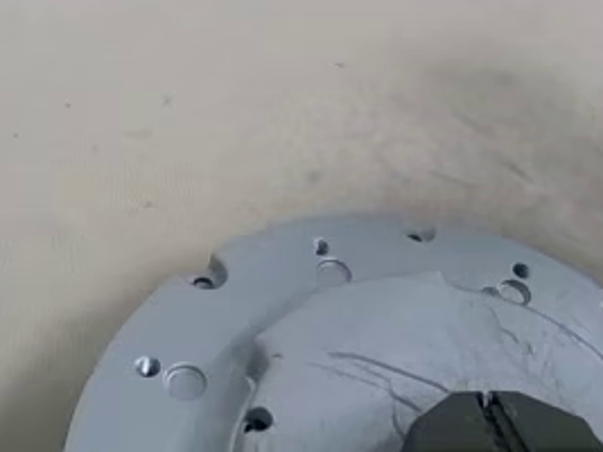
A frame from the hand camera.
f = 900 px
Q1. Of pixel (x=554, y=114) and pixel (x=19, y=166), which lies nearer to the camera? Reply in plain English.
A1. Between pixel (x=554, y=114) and pixel (x=19, y=166), the one more in the foreground is pixel (x=19, y=166).

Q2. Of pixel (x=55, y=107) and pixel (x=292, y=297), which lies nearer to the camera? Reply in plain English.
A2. Between pixel (x=55, y=107) and pixel (x=292, y=297), the one more in the foreground is pixel (x=292, y=297).

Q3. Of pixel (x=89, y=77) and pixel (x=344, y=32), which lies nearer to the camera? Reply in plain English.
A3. Between pixel (x=89, y=77) and pixel (x=344, y=32), the one more in the foreground is pixel (x=89, y=77).

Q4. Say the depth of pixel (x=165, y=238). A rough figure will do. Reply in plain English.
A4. Looking through the camera, pixel (x=165, y=238) is about 17 cm away.

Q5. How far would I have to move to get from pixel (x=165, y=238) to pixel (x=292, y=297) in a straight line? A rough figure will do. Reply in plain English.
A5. Taking depth into account, pixel (x=165, y=238) and pixel (x=292, y=297) are 5 cm apart.

